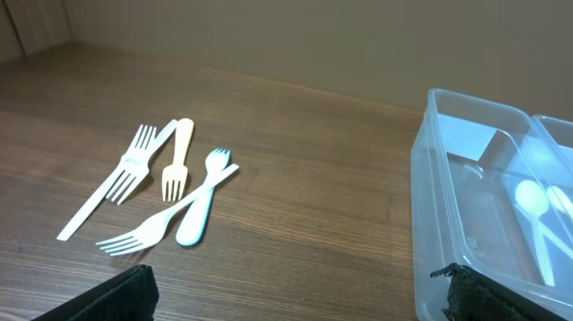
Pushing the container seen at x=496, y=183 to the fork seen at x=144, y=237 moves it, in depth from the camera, closer
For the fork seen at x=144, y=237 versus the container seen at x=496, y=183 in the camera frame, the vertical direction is down.
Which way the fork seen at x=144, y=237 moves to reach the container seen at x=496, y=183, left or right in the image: right.
